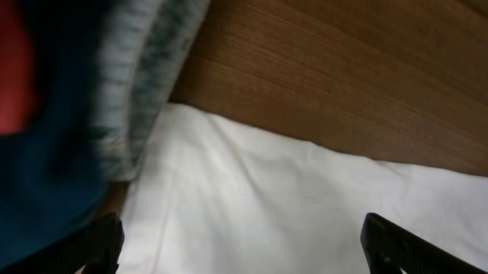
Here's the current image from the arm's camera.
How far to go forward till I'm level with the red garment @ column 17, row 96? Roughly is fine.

0.02 m

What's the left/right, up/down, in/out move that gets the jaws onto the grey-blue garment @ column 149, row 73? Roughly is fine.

left 0.07 m, then up 0.04 m, then forward 0.11 m

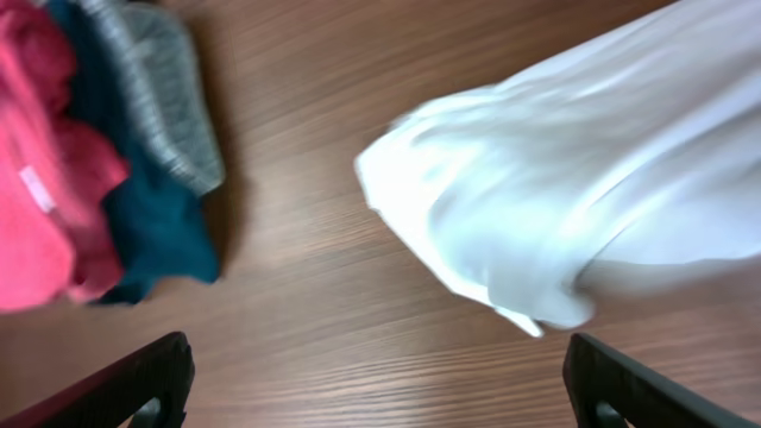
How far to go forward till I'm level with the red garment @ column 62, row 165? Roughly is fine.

0.20 m

